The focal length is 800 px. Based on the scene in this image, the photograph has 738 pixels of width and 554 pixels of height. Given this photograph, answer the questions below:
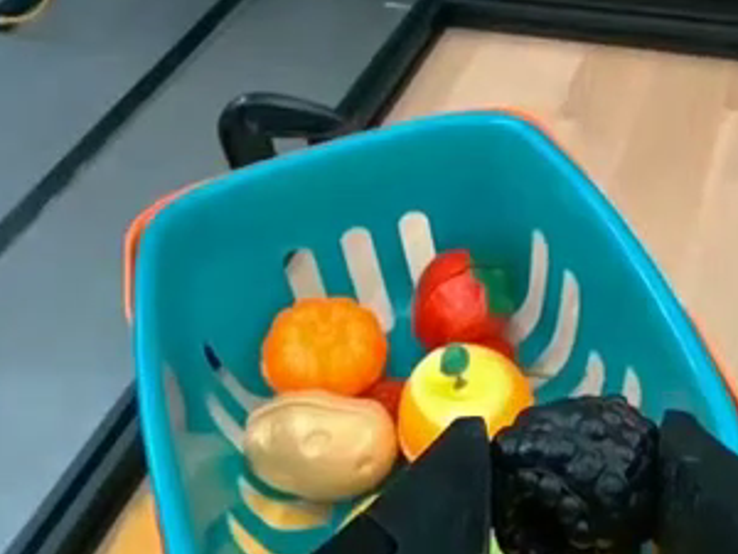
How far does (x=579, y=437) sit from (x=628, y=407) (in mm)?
10

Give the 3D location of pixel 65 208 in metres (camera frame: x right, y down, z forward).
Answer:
(-0.658, -0.149, 1.892)

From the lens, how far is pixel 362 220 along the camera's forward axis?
35.6 centimetres

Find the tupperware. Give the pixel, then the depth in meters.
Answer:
[198,235], 0.322 meters

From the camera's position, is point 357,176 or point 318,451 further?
point 357,176

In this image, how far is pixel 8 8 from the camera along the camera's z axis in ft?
8.26

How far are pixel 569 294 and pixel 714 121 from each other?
0.20 meters

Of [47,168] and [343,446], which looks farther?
[47,168]

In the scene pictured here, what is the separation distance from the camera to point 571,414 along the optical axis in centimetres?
9.8

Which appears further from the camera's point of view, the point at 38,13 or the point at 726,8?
the point at 38,13

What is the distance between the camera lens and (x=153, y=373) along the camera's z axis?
25.3cm

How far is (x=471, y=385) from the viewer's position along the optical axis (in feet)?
0.95

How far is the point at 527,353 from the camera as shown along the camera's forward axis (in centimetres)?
34.6

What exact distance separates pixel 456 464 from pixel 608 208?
0.634ft

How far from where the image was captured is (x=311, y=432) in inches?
11.74

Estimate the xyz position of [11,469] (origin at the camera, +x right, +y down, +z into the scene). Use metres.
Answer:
(-0.597, 0.327, 1.441)

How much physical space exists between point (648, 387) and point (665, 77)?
28.9cm

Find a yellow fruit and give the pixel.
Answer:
(468, 400)

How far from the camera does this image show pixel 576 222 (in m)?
0.28
